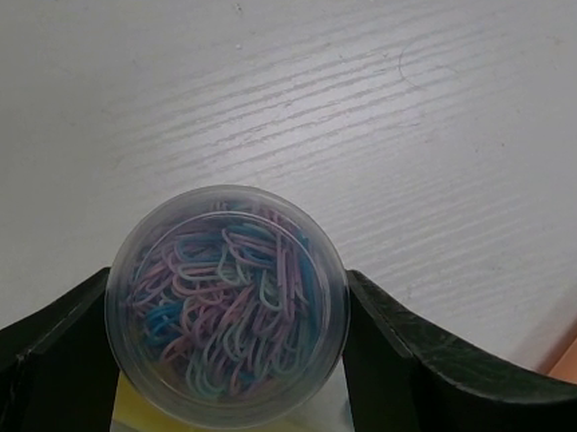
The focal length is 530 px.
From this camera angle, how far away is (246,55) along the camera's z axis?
17.7 cm

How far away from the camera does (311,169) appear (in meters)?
0.178

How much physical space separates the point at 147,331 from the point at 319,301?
0.140 ft

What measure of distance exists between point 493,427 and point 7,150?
6.55 inches

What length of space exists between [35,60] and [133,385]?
0.372 feet

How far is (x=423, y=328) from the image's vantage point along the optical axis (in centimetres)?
10.0

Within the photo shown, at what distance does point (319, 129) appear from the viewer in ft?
0.587

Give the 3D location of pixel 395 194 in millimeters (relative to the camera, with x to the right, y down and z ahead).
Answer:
(36, -7, 181)

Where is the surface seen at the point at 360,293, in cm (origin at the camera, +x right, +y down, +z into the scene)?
(1.7, 1.8, 12.2)

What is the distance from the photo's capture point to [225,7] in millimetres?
177

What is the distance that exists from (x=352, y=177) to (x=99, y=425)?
109 millimetres

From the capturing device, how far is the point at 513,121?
18.6 cm

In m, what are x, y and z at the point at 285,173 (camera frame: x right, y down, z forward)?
(-0.001, -0.014, 0.177)

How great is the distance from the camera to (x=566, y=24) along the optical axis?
0.190 metres

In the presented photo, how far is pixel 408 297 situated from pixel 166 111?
0.338ft

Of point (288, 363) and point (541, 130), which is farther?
point (541, 130)

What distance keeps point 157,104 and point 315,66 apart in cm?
5.5

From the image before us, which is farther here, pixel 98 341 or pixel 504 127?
pixel 504 127

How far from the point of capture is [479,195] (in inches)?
7.25

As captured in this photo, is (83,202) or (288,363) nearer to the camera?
(288,363)

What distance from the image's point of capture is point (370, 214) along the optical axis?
180 mm
